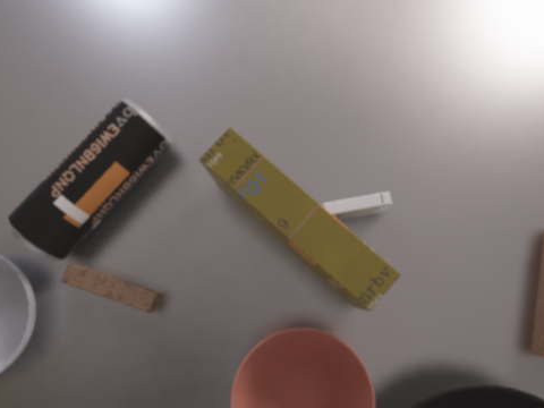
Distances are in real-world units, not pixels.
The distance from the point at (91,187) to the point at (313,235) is 17.6cm.
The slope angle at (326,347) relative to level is 59 deg.
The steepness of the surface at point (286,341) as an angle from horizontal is 61 deg.
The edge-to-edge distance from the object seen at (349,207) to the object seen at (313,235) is 0.4cm.
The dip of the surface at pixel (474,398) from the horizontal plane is 41 deg.
